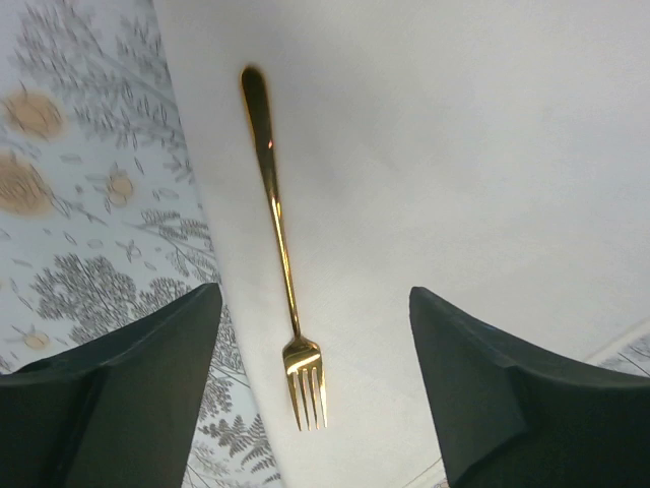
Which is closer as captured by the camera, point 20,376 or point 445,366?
point 20,376

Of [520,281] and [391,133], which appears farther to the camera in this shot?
[520,281]

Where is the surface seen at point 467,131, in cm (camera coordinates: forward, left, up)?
(18.8, -7.2, 5.5)

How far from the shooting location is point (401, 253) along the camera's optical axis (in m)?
0.218

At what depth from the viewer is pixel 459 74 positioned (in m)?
0.176

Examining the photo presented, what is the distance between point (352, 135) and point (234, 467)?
26.2cm

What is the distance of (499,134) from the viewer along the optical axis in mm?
190

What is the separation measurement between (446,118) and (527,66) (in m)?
0.040

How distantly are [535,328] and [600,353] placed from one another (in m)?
0.058

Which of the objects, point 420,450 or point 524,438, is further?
point 420,450

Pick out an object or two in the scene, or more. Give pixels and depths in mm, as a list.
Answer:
- napkin (456, 174): 198 mm
- gold fork (280, 244): 212 mm

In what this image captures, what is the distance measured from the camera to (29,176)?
0.188 meters

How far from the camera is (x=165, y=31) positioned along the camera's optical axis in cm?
16.1

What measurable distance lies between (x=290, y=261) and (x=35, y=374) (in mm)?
154

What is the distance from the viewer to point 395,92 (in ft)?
0.584

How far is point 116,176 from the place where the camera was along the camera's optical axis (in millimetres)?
190

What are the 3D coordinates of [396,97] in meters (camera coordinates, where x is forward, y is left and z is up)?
(0.179, -0.036, 0.068)

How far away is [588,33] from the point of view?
0.559ft
